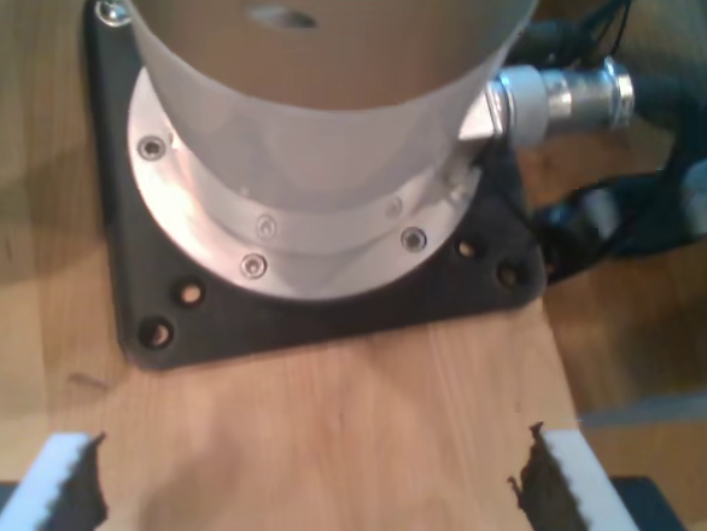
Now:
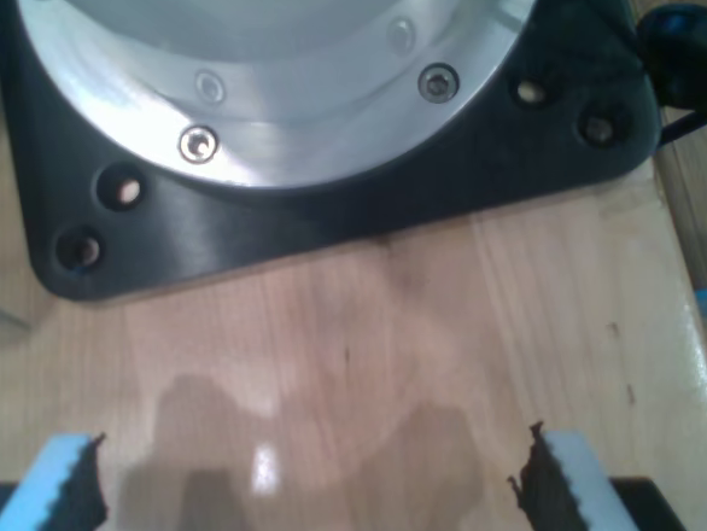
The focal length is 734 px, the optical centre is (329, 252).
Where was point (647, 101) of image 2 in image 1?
[538, 261]
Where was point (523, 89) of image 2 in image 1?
[462, 247]
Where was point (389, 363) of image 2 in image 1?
[370, 425]
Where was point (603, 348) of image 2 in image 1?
[512, 420]
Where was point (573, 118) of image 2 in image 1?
[493, 267]
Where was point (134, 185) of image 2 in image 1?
[197, 290]
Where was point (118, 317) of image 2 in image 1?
[176, 384]
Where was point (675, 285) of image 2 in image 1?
[556, 380]
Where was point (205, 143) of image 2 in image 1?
[257, 265]
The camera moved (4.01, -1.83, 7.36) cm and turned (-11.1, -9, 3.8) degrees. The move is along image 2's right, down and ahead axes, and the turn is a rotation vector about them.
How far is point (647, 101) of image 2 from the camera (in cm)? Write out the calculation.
Match in image 1: (538, 261)
Lens distortion: small
Without the rotation = (538, 261) rotated by (11.1, 9, -3.8) degrees = (671, 94)
Shift in x = 671 - 647 = 24 px
Pixels from centre = 671 - 329 = 342 px
Depth = (focal length * move right - pixels from centre * move ahead) / shift = (734 * 4.01 - 342 * 7.36) / 24 = (2943.34 - 2517.12) / 24 = 426.22 / 24 = 17.8 cm
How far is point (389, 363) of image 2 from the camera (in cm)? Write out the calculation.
Match in image 1: (370, 425)
Lens distortion: small
Without the rotation = (370, 425) rotated by (11.1, 9, -3.8) degrees = (492, 275)
Shift in x = 492 - 389 = 103 px
Pixels from centre = 492 - 329 = 163 px
Depth = (focal length * move right - pixels from centre * move ahead) / shift = (734 * 4.01 - 163 * 7.36) / 103 = (2943.34 - 1199.68) / 103 = 1743.66 / 103 = 16.9 cm
